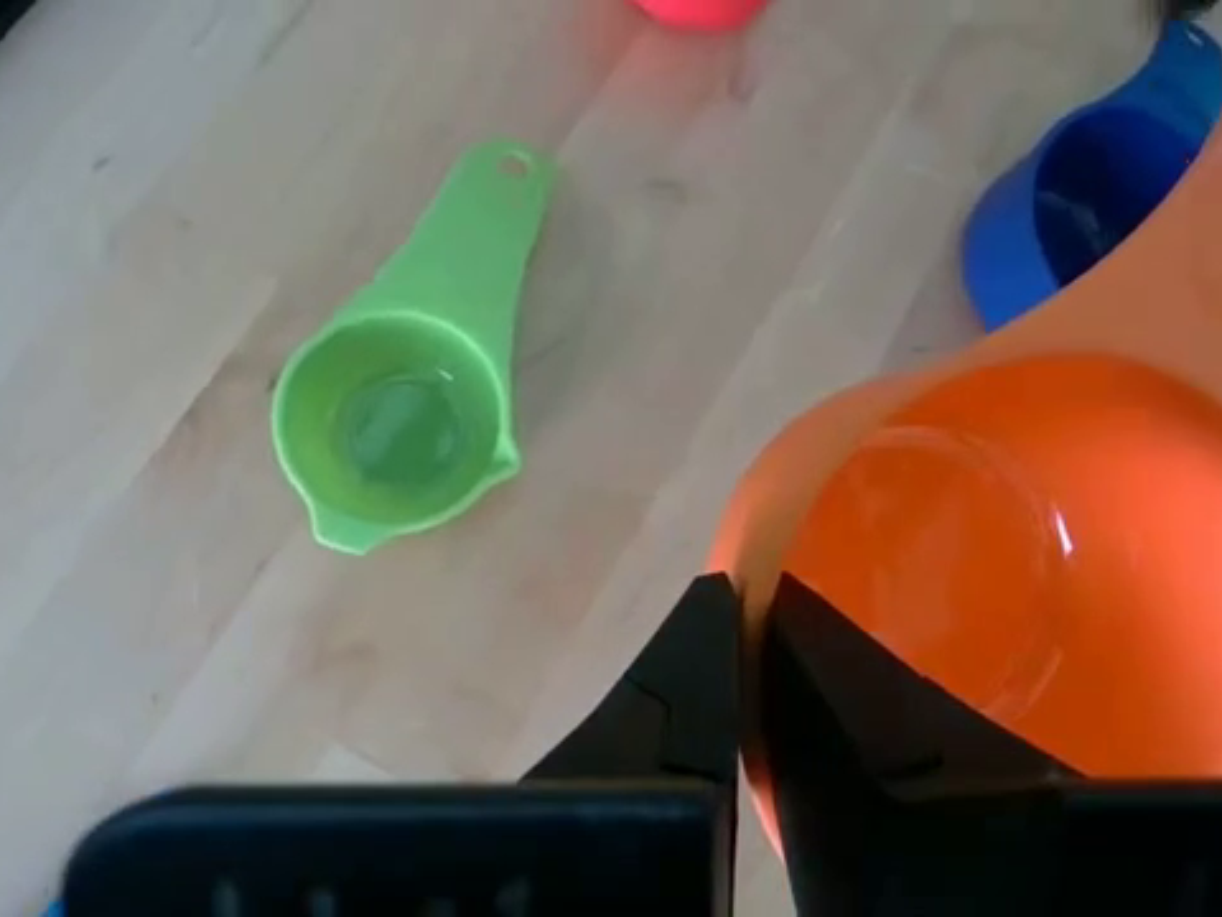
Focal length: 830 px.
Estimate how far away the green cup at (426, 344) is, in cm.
24.6
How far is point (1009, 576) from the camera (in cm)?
13.0
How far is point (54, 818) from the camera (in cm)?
24.1
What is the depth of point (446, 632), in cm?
26.9
